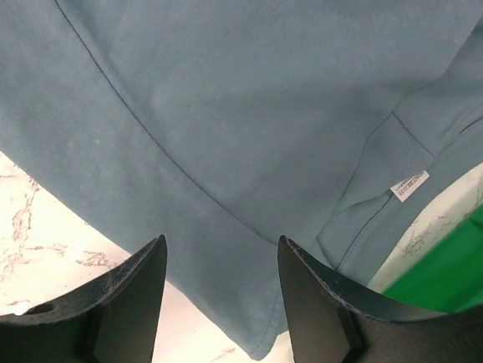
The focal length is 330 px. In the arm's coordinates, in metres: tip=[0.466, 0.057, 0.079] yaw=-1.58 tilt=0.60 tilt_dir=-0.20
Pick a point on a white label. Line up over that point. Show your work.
White label: pixel (409, 186)
Going straight down, the gripper lands at: (209, 206)
Error right in the picture ≈ 0.135 m
Error up in the picture ≈ 0.010 m
Picture right, in the arm's axes = (cos(yaw), sin(yaw)) = (cos(-1.58), sin(-1.58)) = (-0.009, -1.000)
Picture up, in the arm's axes = (-sin(yaw), cos(yaw)) = (1.000, -0.009)
Move = error right × picture right + error up × picture up = 0.135 × (-0.009, -1.000) + 0.010 × (1.000, -0.009) = (0.009, -0.135) m
New position = tip + move = (0.466, 0.057) + (0.009, -0.135) = (0.475, -0.078) m
Distance to move = √(0.009² + (-0.135)²) = 0.135 m
Already lined up (within 0.02 m)? 0.135 ≥ 0.02, so no
